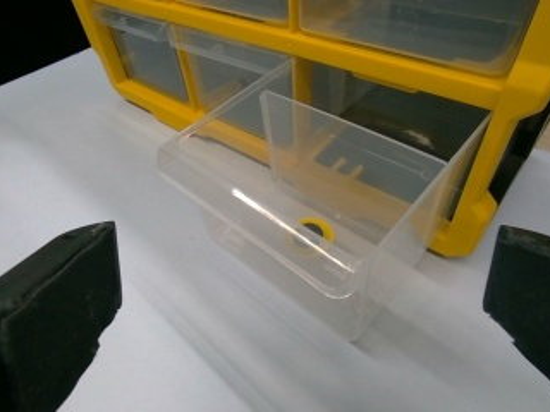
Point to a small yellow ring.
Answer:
[313,229]

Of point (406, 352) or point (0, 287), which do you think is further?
point (406, 352)

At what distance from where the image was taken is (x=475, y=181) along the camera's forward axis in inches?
7.68

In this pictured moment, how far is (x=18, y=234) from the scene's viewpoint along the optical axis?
0.958 feet

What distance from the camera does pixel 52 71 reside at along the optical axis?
502 millimetres

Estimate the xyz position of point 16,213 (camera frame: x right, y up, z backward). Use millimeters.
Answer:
(-220, -7, -309)

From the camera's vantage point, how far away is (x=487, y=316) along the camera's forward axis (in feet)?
0.706

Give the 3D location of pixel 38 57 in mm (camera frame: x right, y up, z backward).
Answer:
(-390, 245, -600)

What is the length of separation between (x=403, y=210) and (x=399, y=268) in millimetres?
32

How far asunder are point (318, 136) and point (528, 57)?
0.329 feet

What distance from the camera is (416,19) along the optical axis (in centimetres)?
17.7

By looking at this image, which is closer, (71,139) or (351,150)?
(351,150)

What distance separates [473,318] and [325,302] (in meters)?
0.092

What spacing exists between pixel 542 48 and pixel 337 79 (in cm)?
11.2

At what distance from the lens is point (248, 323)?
224 mm

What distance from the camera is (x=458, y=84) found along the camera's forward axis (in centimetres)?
17.6

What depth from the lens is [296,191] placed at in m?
0.275
